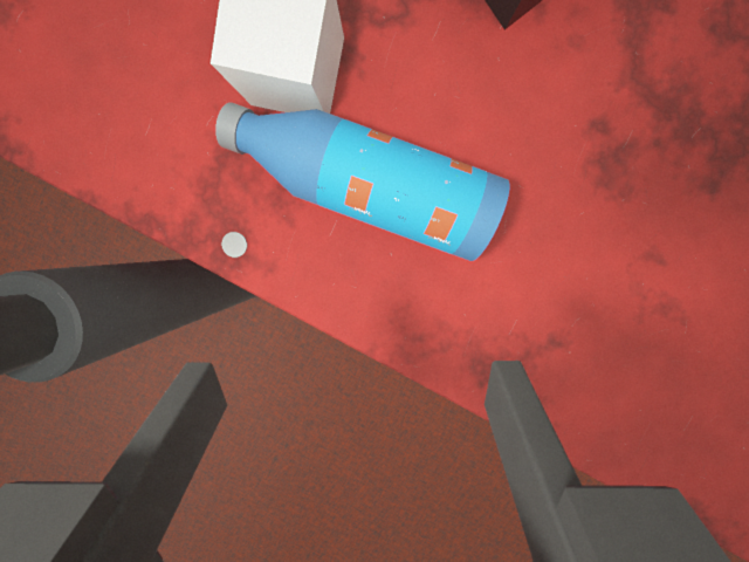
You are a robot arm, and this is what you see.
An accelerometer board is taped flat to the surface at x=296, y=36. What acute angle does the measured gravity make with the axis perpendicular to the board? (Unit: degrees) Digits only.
0

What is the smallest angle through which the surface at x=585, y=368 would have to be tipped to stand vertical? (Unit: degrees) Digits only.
90

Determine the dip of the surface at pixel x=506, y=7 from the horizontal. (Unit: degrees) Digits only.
90

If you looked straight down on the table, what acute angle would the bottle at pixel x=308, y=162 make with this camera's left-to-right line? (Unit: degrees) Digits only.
20

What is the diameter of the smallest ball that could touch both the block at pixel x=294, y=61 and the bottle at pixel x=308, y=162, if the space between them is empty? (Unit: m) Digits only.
0.004

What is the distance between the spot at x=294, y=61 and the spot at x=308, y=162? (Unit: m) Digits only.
0.057

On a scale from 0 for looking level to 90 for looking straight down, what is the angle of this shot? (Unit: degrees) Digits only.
83

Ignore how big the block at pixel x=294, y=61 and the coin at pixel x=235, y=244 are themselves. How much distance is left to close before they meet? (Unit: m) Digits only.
0.097

